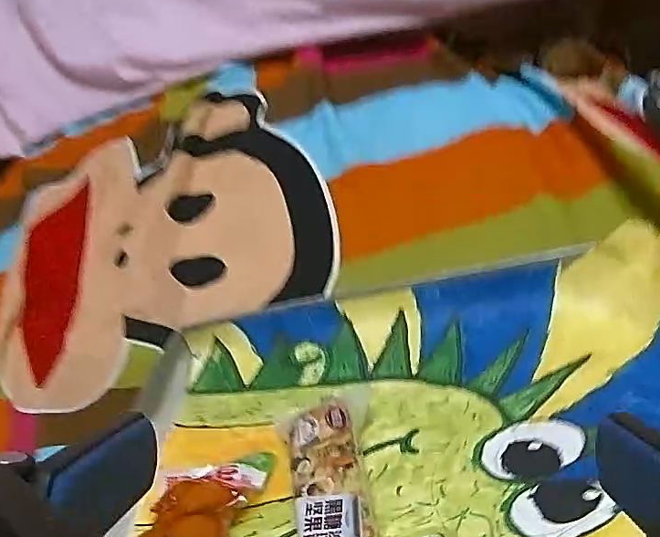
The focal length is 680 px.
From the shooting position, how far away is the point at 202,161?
24.38 inches

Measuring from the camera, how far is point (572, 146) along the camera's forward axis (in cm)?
54.5

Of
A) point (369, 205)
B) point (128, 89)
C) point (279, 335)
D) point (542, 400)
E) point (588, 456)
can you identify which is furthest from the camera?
point (128, 89)

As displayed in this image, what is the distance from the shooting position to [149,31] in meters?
0.734

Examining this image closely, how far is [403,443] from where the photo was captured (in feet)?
1.231

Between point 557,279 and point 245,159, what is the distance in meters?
0.308

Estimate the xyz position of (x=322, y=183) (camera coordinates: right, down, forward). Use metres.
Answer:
(-0.006, -0.073, 0.580)

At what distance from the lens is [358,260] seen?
0.528m

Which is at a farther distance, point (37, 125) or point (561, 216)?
point (37, 125)

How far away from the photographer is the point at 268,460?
1.285 feet

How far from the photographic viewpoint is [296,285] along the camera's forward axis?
530 mm

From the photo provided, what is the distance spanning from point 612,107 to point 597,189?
0.096 meters

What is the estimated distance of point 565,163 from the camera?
53.4 cm

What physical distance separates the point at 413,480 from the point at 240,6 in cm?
55.8

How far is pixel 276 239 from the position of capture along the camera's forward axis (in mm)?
558

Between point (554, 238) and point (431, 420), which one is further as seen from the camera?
point (554, 238)

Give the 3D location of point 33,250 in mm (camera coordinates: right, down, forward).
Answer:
(-254, -14, 546)

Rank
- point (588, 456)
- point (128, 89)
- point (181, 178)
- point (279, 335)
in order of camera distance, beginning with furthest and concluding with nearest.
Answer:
1. point (128, 89)
2. point (181, 178)
3. point (279, 335)
4. point (588, 456)

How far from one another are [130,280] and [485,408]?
11.93 inches

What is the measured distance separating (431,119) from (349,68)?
0.122m

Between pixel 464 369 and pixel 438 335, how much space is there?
3.6 centimetres

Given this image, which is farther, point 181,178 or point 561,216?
point 181,178

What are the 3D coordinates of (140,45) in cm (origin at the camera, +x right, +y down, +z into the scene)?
(-21.9, -25.2, 72.9)
